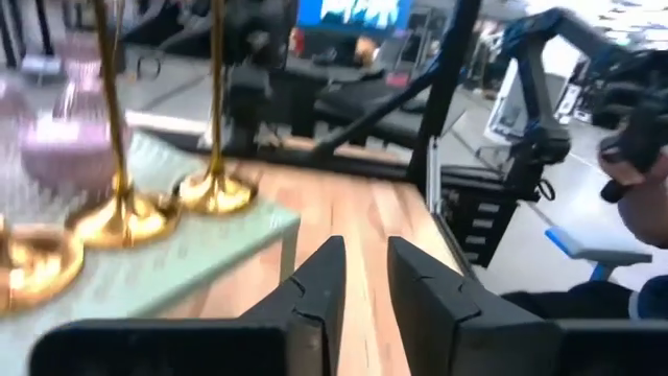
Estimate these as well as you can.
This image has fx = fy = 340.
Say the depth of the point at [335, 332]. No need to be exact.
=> 0.07 meters
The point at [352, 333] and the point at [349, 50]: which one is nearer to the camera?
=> The point at [352, 333]
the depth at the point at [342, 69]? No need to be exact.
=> 1.02 meters
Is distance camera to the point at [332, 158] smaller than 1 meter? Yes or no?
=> Yes
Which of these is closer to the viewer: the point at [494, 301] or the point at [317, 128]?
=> The point at [494, 301]
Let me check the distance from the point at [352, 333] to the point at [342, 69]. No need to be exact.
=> 0.84 meters
